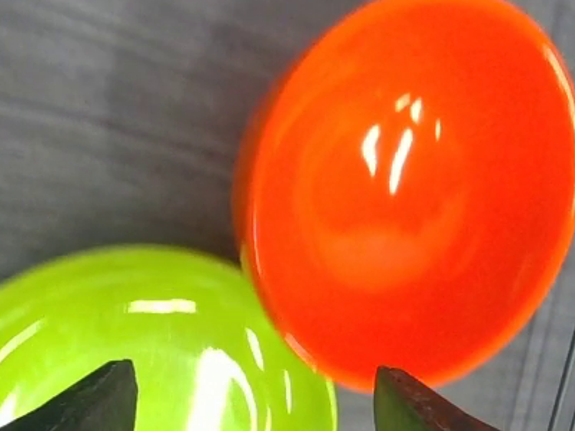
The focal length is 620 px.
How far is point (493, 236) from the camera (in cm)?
20.3
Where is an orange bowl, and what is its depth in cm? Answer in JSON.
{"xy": [408, 180], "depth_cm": 20.2}
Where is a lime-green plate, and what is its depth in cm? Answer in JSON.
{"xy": [150, 305], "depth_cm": 20.0}
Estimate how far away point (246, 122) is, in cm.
20.3
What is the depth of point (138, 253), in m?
0.18
